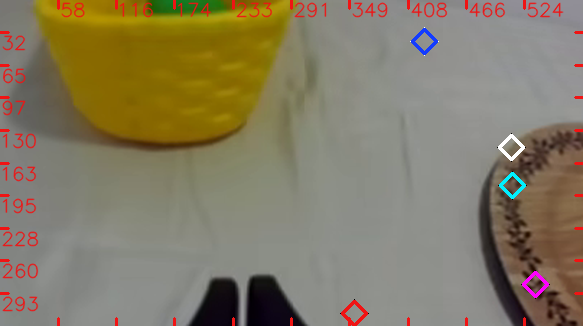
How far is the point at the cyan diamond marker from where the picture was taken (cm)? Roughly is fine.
43 cm
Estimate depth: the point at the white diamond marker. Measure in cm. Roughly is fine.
46 cm
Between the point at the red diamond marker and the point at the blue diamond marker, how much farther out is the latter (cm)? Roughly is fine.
28 cm
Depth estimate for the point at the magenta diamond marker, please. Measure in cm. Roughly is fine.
35 cm
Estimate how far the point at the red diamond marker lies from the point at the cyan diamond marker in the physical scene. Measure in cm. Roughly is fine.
18 cm
